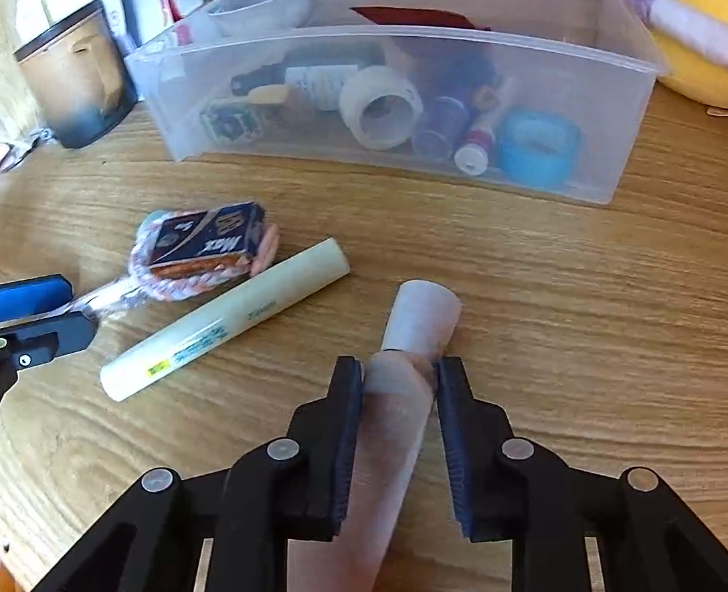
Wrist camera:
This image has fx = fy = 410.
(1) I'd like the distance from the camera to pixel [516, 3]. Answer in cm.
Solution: 21.5
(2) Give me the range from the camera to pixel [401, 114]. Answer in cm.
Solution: 16.4
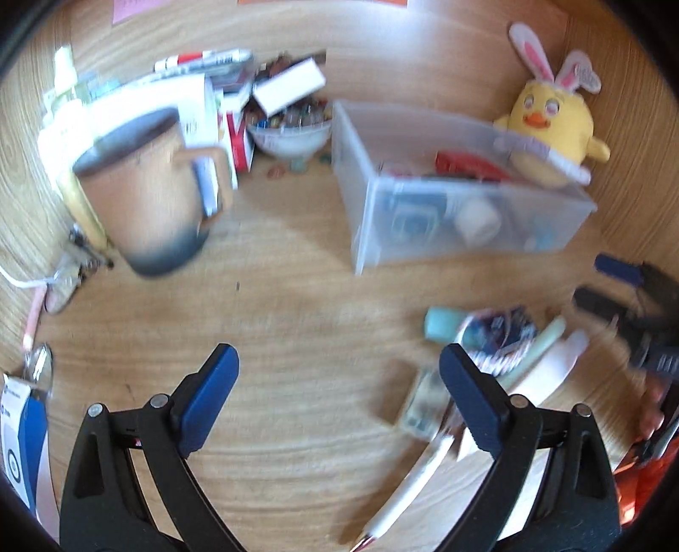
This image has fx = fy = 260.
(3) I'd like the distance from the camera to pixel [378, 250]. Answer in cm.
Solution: 18.3
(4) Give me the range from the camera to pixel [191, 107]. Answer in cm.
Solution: 14.7
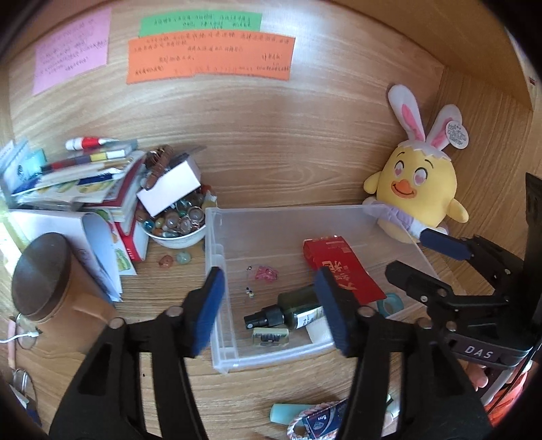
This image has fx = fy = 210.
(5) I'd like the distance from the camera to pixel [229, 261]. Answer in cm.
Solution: 26.6
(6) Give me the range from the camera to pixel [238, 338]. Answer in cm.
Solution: 19.4
